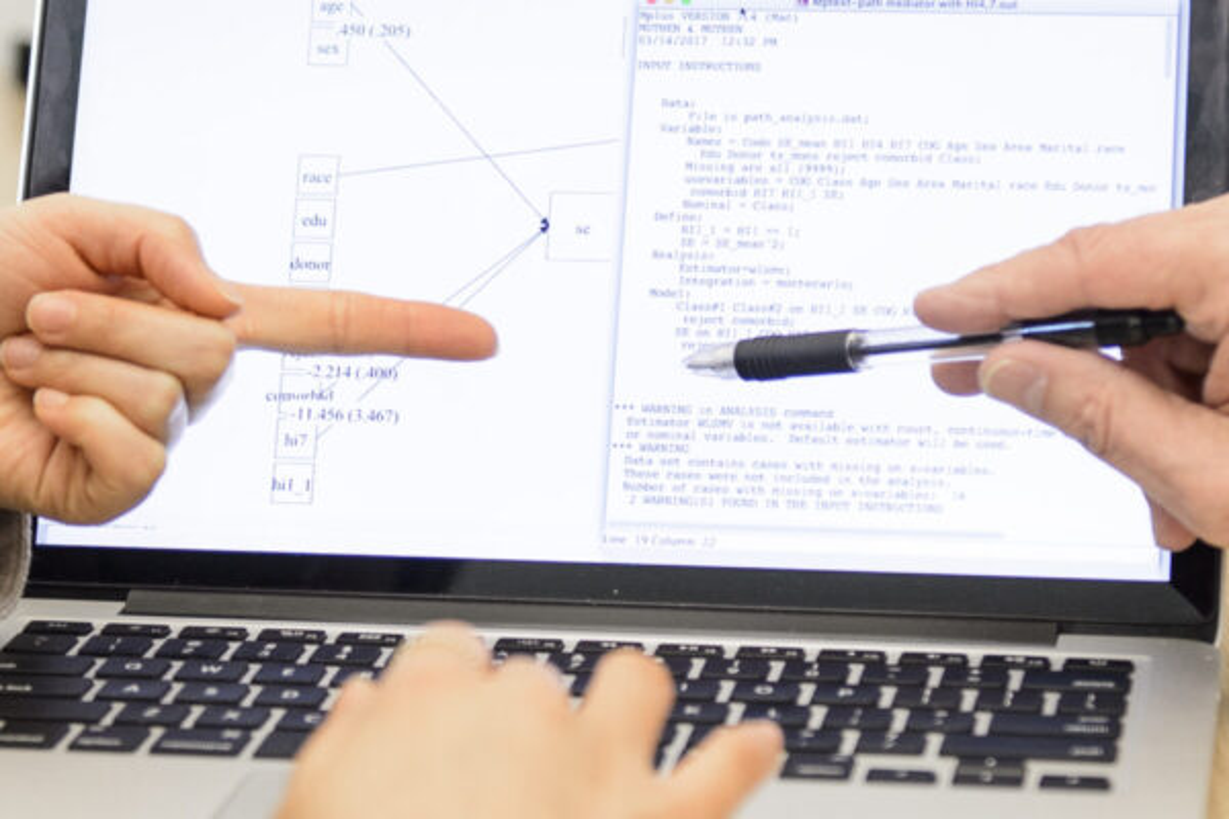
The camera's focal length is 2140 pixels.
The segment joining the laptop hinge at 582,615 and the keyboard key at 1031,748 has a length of 5.6 inches.
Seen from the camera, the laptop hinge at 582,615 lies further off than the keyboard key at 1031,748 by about 3.5 inches.
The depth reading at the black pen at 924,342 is 20.7 inches.
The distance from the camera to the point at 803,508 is 23.5 inches.
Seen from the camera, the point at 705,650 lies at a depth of 22.6 inches.
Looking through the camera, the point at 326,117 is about 24.7 inches away.
